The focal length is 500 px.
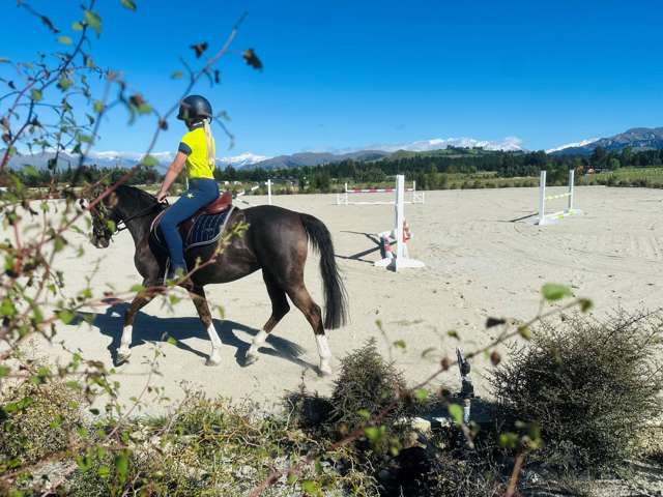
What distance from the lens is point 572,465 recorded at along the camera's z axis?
9.00ft

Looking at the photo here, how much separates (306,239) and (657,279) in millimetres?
6027

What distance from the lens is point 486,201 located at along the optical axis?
24078mm

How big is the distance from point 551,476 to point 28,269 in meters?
2.81

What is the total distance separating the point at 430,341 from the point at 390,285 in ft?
8.20

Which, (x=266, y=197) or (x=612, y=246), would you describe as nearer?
(x=612, y=246)

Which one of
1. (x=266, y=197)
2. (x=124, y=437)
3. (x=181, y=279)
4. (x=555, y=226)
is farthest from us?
(x=266, y=197)

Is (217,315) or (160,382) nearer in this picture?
(160,382)

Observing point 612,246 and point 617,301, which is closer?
point 617,301

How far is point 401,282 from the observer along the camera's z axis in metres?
7.95

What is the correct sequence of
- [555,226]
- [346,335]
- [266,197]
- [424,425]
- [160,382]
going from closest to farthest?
[424,425]
[160,382]
[346,335]
[555,226]
[266,197]

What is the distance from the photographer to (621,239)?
36.3 ft

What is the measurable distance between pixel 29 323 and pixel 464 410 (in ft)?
8.80

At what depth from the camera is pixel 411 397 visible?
4.15ft

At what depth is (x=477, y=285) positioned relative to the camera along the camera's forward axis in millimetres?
7629

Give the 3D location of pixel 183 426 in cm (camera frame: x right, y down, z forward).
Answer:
(-94, 114, 316)

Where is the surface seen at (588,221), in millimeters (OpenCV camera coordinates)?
(7532, -803, 14484)

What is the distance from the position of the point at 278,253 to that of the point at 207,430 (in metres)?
1.96

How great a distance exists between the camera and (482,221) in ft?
51.4

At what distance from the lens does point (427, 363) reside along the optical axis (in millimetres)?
4691

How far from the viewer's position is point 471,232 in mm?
13156

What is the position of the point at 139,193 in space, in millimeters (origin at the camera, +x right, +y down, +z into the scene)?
(-1977, -570, 5094)

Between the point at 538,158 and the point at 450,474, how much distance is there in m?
82.4
